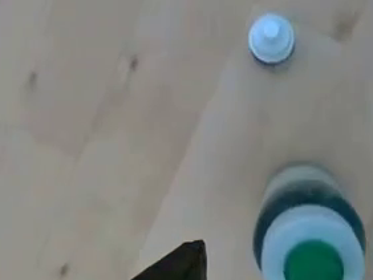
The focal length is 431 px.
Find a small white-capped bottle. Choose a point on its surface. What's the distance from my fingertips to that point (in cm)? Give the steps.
Where the fingertips would meet: at (289, 249), depth ≈ 11.0 cm
Small white-capped bottle: at (273, 39), depth ≈ 17.2 cm
Forward = object depth − fingertip depth = 17.2 − 11.0 = 6.2 cm
Right of the fingertips ≈ -0.1 cm
Down from the fingertips ≈ -7.3 cm
Total distance = √(forward² + right² + down²) = √(6.2² + (-0.1)² + (-7.3)²) = 9.6 cm
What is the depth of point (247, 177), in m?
0.201
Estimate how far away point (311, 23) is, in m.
0.189
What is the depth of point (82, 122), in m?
0.202
